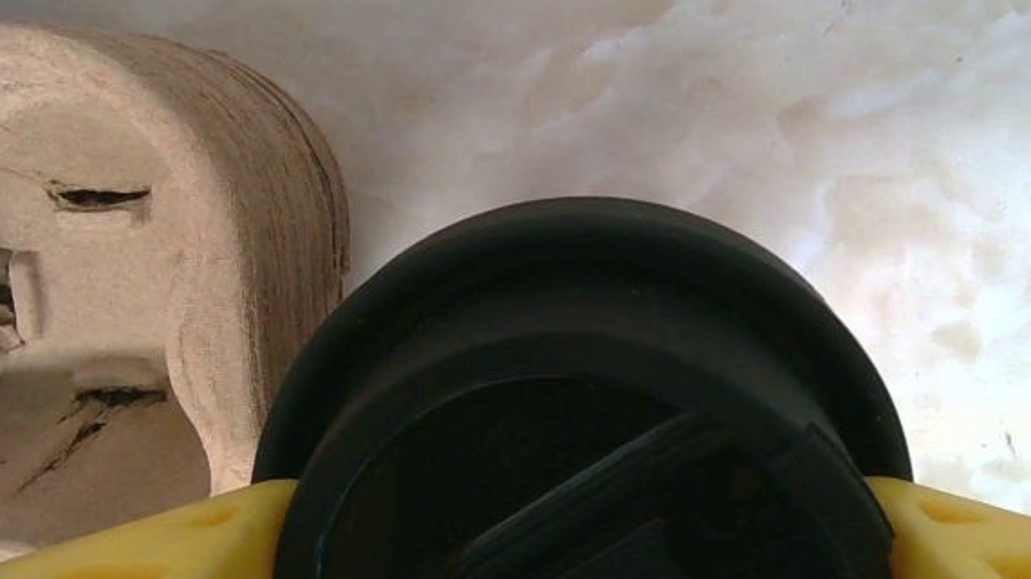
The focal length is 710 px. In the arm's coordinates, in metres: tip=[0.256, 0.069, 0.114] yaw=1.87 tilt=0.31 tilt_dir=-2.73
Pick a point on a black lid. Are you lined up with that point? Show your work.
Black lid: pixel (580, 437)
Spot straight below the gripper: (579, 515)
Error right in the picture ~ 0.001 m
Error up in the picture ~ 0.016 m
Picture right, in the arm's axes = (cos(yaw), sin(yaw)) = (cos(1.87), sin(1.87)) = (-0.295, 0.956)
Picture up, in the arm's axes = (-sin(yaw), cos(yaw)) = (-0.956, -0.295)
Move = error right * picture right + error up * picture up = 0.001 * (-0.295, 0.956) + 0.016 * (-0.956, -0.295) = (-0.016, -0.004) m
Target = tip + move = (0.256, 0.069) + (-0.016, -0.004) = (0.240, 0.065) m
Length of the move = sqrt((-0.016)**2 + (-0.004)**2) = 0.016 m
Lined up (within 0.02 m)? 0.016 < 0.02, so yes
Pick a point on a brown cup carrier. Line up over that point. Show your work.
Brown cup carrier: pixel (127, 257)
Spot straight below the gripper: (579, 515)
Error right in the picture ~ -0.099 m
Error up in the picture ~ 0.025 m
Picture right, in the arm's axes = (cos(yaw), sin(yaw)) = (cos(1.87), sin(1.87)) = (-0.295, 0.956)
Picture up, in the arm's axes = (-sin(yaw), cos(yaw)) = (-0.956, -0.295)
Move = error right * picture right + error up * picture up = -0.099 * (-0.295, 0.956) + 0.025 * (-0.956, -0.295) = (0.005, -0.102) m
Target = tip + move = (0.256, 0.069) + (0.005, -0.102) = (0.261, -0.033) m
Length of the move = sqrt(0.005**2 + (-0.102)**2) = 0.102 m
Lined up to begin with (within 0.02 m)? 0.102 >= 0.02, so no
